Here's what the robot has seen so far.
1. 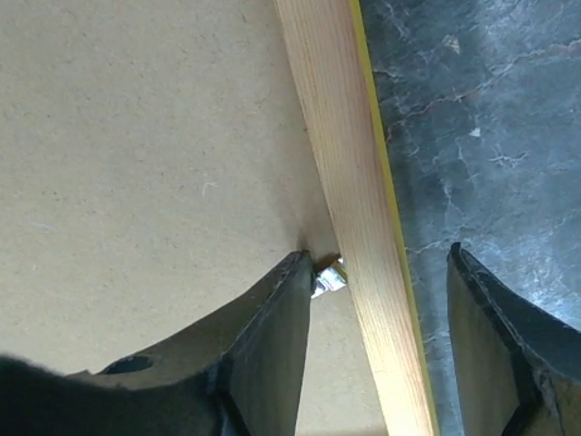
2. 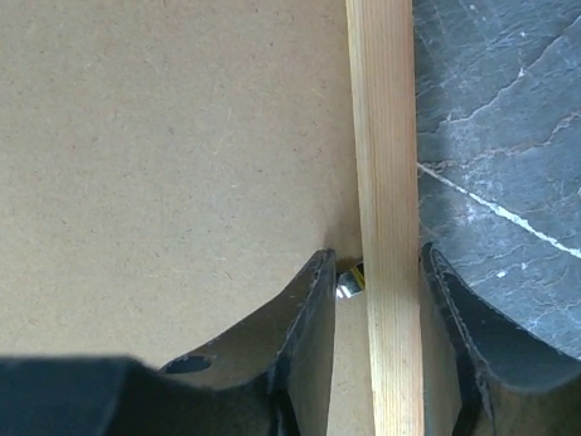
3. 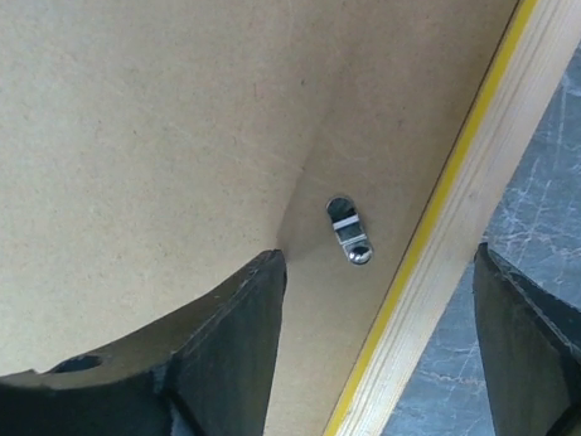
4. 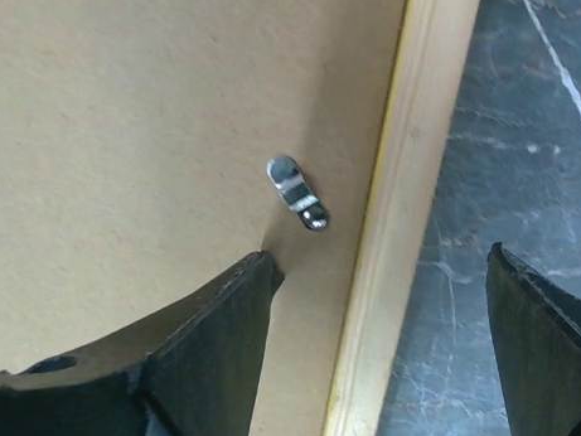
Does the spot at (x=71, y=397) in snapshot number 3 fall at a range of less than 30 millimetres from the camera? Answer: Nope
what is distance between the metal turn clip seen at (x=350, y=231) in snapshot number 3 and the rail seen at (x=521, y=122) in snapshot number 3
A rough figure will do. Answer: About 56 millimetres
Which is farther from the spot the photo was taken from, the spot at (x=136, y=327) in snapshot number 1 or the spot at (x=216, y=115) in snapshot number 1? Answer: The spot at (x=136, y=327) in snapshot number 1
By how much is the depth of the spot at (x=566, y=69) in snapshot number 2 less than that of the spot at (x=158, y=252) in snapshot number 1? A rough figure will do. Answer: 28 millimetres
